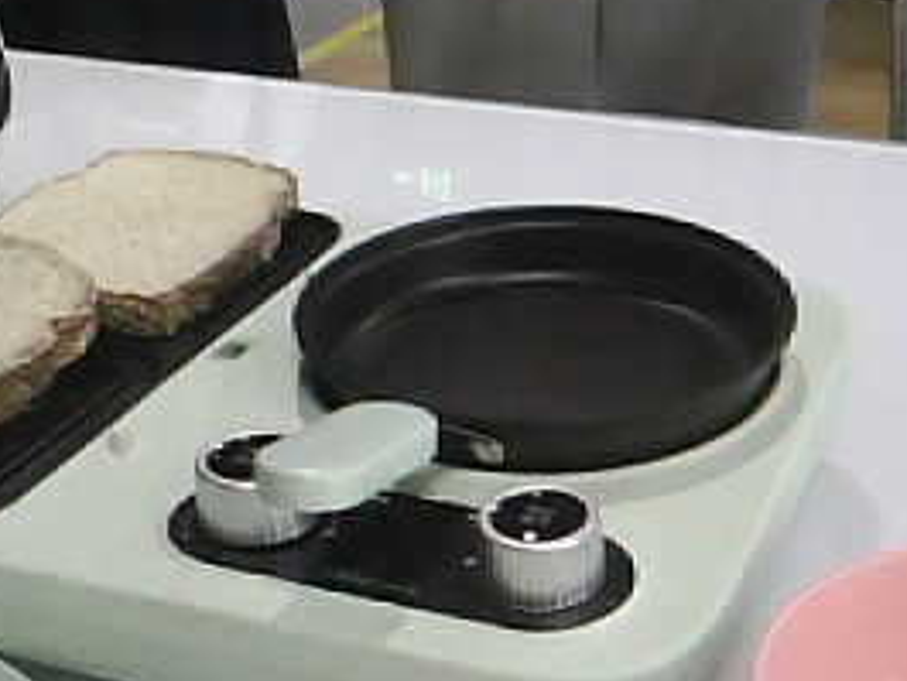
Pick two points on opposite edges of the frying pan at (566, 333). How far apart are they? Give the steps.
Physical span ≈ 15.5 cm
Edge pixels: (299, 337), (788, 337)
Span in the image = 788 - 299 = 489 px
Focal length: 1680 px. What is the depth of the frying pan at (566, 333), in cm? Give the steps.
Depth = focal length × physical span / span in the image = 1680 × 15.5 / 489 = 53.3 cm
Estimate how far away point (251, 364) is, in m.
0.56
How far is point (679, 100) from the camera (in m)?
1.86
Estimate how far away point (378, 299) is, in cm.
58.8
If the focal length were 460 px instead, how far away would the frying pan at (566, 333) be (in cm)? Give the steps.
Depth = focal length × physical span / span in the image = 460 × 15.5 / 489 = 14.6 cm
